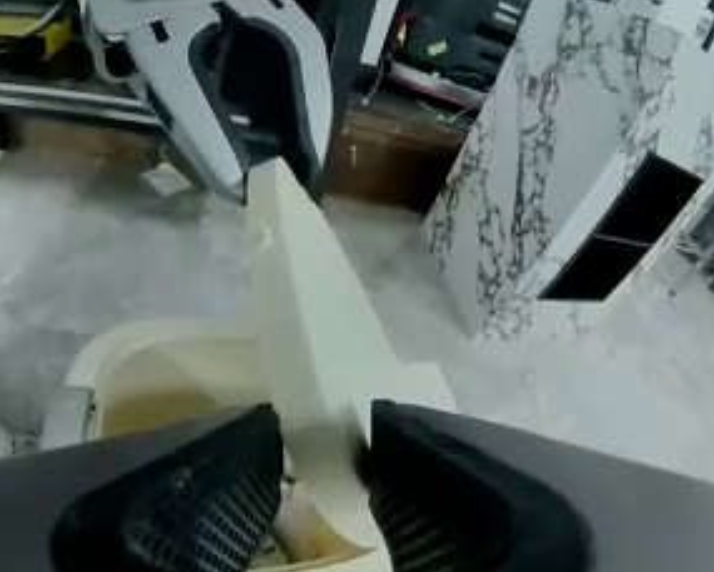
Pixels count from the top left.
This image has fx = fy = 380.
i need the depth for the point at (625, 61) 552 mm
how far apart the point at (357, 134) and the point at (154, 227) 637 mm
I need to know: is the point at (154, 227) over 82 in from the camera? No
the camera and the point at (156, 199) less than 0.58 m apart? No
